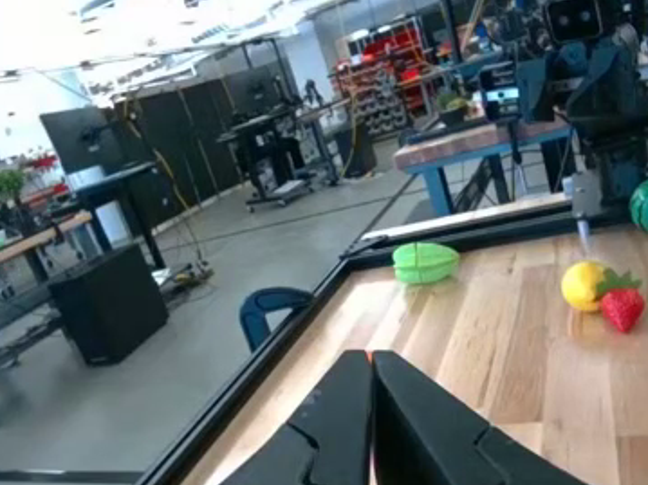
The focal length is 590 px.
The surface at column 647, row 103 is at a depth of 58.5 cm.
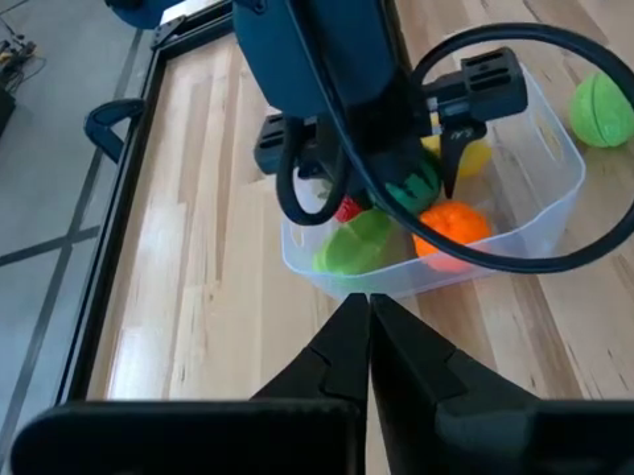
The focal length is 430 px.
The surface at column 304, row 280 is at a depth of 38.3 cm.
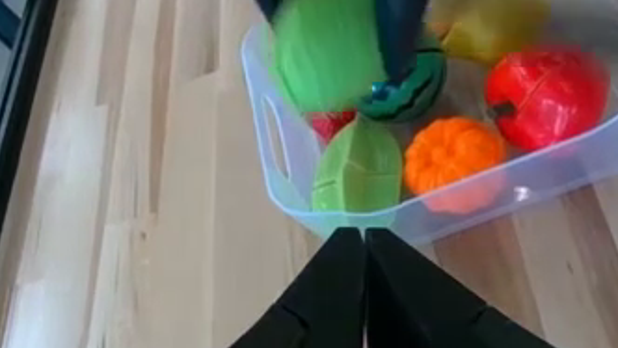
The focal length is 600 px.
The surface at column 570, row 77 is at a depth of 28.8 cm.
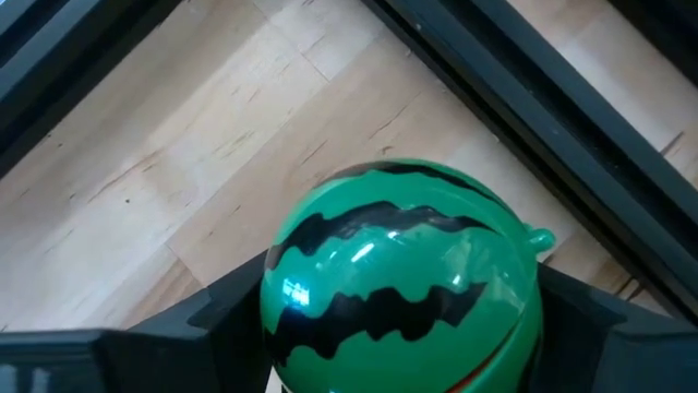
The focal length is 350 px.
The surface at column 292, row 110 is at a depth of 11.5 cm.
